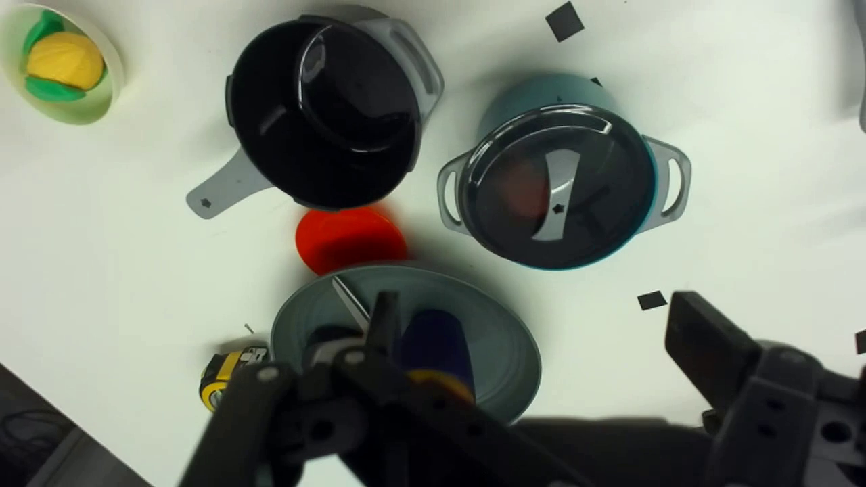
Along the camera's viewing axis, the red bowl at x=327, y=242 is 43 centimeters out.
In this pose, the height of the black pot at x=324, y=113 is 9 centimeters.
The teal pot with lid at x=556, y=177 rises 10 centimeters from the table.
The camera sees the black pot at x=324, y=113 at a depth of 37 centimeters.
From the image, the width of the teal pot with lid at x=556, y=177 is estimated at 13 centimeters.
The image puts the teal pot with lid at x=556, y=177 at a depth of 28 centimeters.
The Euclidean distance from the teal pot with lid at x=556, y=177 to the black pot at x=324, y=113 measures 18 centimeters.
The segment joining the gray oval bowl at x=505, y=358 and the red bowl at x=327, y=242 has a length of 20 centimeters.
